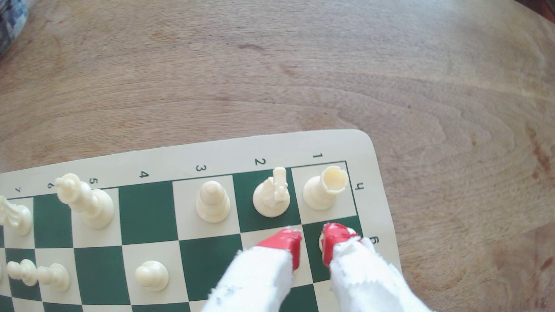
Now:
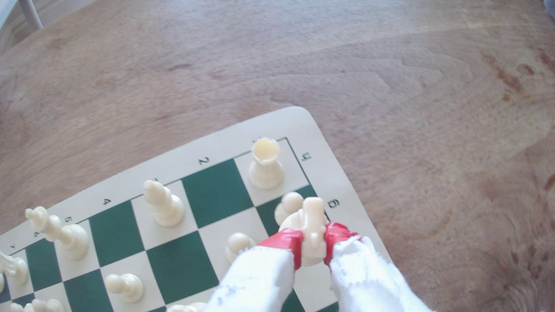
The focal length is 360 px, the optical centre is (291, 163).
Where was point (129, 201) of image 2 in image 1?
[170, 182]
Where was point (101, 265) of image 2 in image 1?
[123, 243]
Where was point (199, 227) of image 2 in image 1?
[241, 231]
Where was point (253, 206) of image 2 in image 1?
[300, 224]
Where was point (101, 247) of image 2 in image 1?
[128, 223]
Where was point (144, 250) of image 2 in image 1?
[177, 239]
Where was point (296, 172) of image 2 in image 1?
[347, 200]
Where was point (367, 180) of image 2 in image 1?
[406, 225]
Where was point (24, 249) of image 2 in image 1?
[32, 197]
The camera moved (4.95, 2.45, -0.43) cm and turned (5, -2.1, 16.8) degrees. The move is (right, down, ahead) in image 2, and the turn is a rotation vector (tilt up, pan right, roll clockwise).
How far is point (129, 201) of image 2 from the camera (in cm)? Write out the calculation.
Match in image 1: (170, 182)
Lens distortion: too large to triangulate
Estimated depth ≈ 21.4 cm
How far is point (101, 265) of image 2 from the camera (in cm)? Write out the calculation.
Match in image 1: (123, 243)
Lens distortion: too large to triangulate
Estimated depth ≈ 19.2 cm
